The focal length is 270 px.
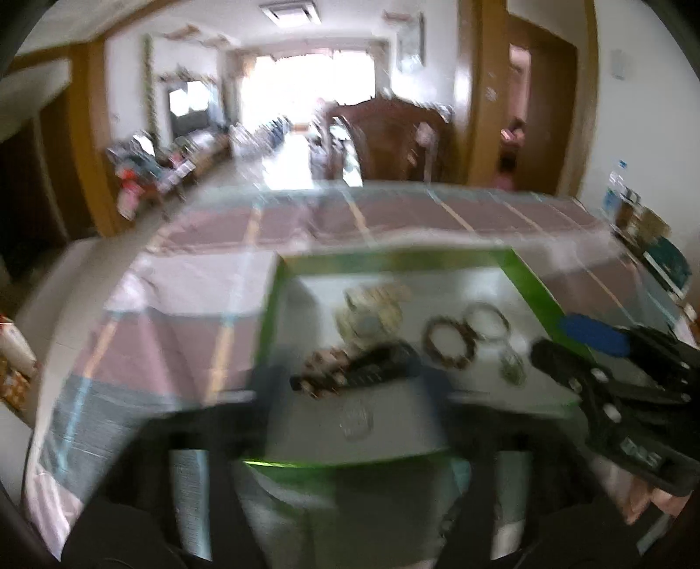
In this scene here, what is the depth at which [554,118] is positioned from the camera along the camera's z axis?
1.901 m

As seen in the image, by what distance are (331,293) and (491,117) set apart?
2.221 m

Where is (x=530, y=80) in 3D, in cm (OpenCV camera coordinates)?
(213.9, -233.9, 197.3)

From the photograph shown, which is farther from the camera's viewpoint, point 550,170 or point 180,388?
point 550,170

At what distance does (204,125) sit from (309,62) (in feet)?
8.092

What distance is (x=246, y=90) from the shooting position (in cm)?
429.0

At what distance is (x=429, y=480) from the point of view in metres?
0.157

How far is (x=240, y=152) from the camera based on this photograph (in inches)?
162.33

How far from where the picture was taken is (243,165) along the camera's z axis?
12.243 feet

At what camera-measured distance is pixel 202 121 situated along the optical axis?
364.6 centimetres

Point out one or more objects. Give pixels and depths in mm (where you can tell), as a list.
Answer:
- green-rimmed board (532, 285): 247 mm
- beaded bracelet (449, 348)

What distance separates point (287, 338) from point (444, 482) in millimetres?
196

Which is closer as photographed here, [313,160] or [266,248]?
[266,248]

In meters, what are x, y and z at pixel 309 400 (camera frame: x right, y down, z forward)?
(-0.034, 0.104, 0.210)

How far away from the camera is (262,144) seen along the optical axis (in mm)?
4099

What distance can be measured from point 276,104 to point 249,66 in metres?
1.145

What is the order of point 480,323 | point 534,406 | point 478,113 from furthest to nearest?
point 478,113 → point 480,323 → point 534,406

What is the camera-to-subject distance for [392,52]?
3.792m
